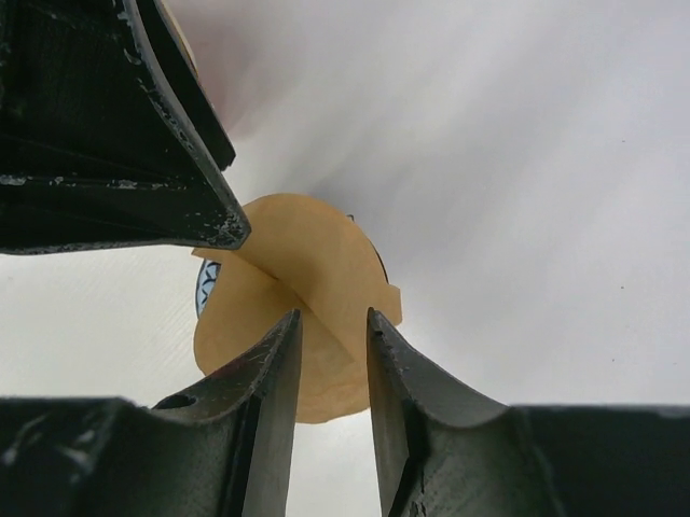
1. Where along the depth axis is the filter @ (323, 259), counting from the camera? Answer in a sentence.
The camera is 18.7 centimetres from the filter @ (323, 259).
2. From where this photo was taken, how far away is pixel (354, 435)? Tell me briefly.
37.8 centimetres.
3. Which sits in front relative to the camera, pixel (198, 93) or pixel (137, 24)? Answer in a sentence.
It's pixel (137, 24).
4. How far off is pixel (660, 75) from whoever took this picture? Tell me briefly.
Maybe 36.9 centimetres.
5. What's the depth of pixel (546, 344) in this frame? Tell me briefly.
38.1 centimetres, roughly.
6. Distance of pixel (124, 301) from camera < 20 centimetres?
No.
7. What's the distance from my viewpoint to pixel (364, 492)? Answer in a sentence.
The camera is 38.2 centimetres from pixel (364, 492).
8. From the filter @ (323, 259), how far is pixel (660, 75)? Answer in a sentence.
That's roughly 37.7 centimetres.
